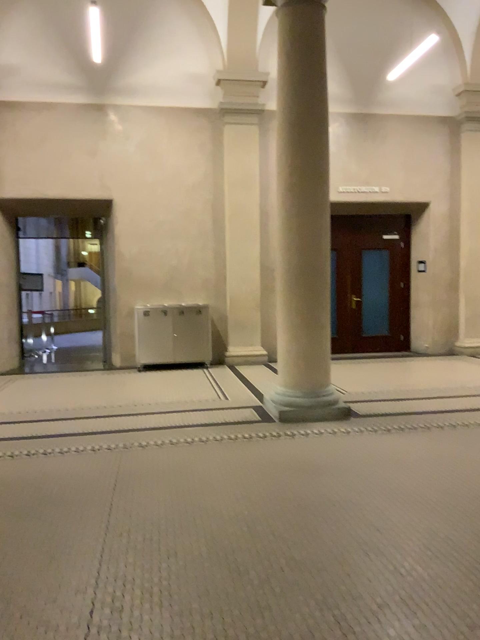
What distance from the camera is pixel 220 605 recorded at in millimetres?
2176

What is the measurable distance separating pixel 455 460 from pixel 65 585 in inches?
112

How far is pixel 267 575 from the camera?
2.39m

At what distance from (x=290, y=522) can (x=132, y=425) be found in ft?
7.98

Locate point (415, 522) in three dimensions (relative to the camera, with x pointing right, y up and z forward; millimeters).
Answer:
(961, -1144, 2908)

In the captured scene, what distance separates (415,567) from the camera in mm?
2447

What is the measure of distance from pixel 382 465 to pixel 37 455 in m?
2.64

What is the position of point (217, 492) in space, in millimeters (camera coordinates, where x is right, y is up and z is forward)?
(-135, -1127, 3346)

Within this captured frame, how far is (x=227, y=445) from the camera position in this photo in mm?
4383

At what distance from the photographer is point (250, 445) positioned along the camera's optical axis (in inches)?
172

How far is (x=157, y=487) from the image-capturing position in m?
3.44

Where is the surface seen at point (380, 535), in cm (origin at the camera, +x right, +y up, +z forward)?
(73, -115, 276)

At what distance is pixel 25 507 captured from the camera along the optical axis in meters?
3.17

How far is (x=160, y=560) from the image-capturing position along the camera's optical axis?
253 centimetres

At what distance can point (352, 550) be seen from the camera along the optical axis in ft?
8.53
